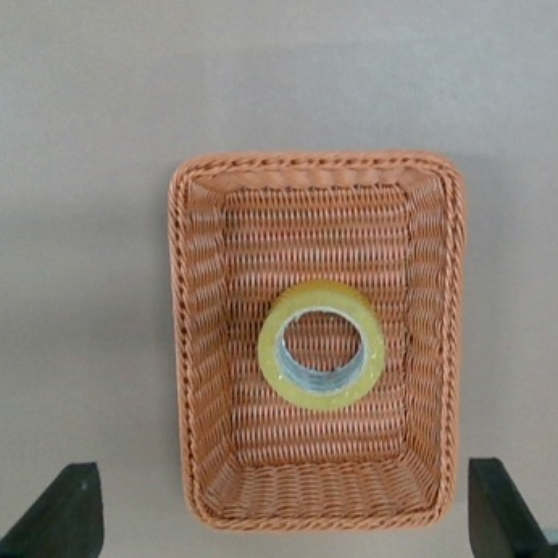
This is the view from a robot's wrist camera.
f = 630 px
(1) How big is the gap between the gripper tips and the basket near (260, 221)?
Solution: 42.3 cm
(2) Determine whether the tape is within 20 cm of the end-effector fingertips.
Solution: no
